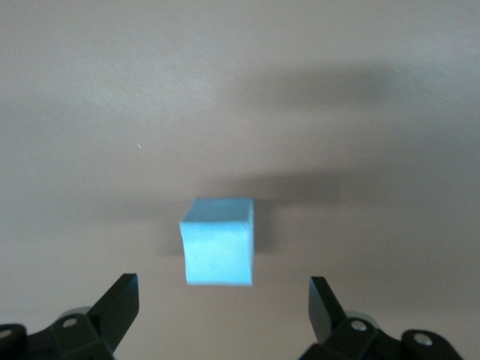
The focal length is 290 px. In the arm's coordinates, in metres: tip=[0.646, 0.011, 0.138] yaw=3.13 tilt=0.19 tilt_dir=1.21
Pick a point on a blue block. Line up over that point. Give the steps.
Blue block: pixel (218, 244)
Going straight down, the gripper lands at: (236, 233)
Error right in the picture: about -0.015 m
Error up in the picture: about -0.011 m
Picture right, in the arm's axes = (cos(yaw), sin(yaw)) = (cos(3.13), sin(3.13)) = (-1.000, 0.012)
Picture up, in the arm's axes = (-sin(yaw), cos(yaw)) = (-0.012, -1.000)
Move = error right * picture right + error up * picture up = -0.015 * (-1.000, 0.012) + (-0.011) * (-0.012, -1.000) = (0.015, 0.011) m
Goal = tip + move = (0.646, 0.011) + (0.015, 0.011) = (0.661, 0.022) m
Length of the move = sqrt(0.015^2 + 0.011^2) = 0.019 m
Already lined up (within 0.02 m)? 0.019 < 0.02, so yes
